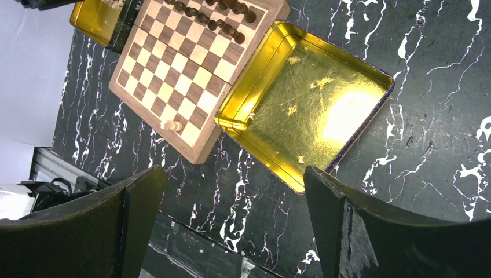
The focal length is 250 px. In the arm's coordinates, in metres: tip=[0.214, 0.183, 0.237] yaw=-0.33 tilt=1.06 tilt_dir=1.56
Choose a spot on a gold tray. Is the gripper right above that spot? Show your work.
Gold tray: pixel (307, 97)
Going straight down, the gripper lands at: (319, 167)
Error right in the image ≈ -0.010 m
Error up in the image ≈ 0.099 m
Image right, in the arm's axes = (cos(yaw), sin(yaw)) = (cos(-0.33), sin(-0.33)) = (0.946, -0.324)
Image up, in the arm's axes = (-sin(yaw), cos(yaw)) = (0.324, 0.946)
Move = error right · image right + error up · image up = -0.010 · (0.946, -0.324) + 0.099 · (0.324, 0.946) = (0.023, 0.097) m
Target = tip + move = (0.214, 0.183) + (0.023, 0.097) = (0.237, 0.280) m
Distance to move = √(0.023² + 0.097²) = 0.100 m
Lined up (within 0.02 m)? 0.100 ≥ 0.02, so no
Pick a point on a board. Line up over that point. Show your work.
Board: pixel (183, 60)
Going straight down, the gripper lands at: (319, 167)
Error right in the image ≈ -0.215 m
Error up in the image ≈ 0.187 m
Image right, in the arm's axes = (cos(yaw), sin(yaw)) = (cos(-0.33), sin(-0.33)) = (0.946, -0.324)
Image up, in the arm's axes = (-sin(yaw), cos(yaw)) = (0.324, 0.946)
Move = error right · image right + error up · image up = -0.215 · (0.946, -0.324) + 0.187 · (0.324, 0.946) = (-0.143, 0.247) m
Target = tip + move = (0.214, 0.183) + (-0.143, 0.247) = (0.071, 0.430) m
Distance to move = √((-0.143)² + 0.247²) = 0.285 m
Lined up to begin with (within 0.02 m)? 0.285 ≥ 0.02, so no
